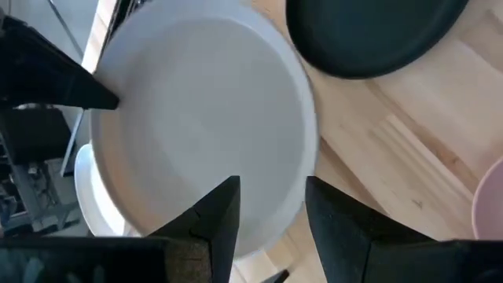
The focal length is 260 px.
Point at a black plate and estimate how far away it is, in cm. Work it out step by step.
Location: (358, 38)
Edge pixels: (292, 39), (438, 39)
Size in the image = 438 − 292 = 146 px
Actual size ≈ 16.5 cm
Depth = focal length × actual size / size in the image = 260 × 16.5 / 146 = 29.4 cm
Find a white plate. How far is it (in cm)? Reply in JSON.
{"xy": [212, 121], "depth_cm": 19.9}
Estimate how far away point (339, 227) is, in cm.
7.4
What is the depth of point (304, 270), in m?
0.41
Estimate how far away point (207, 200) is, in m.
0.08
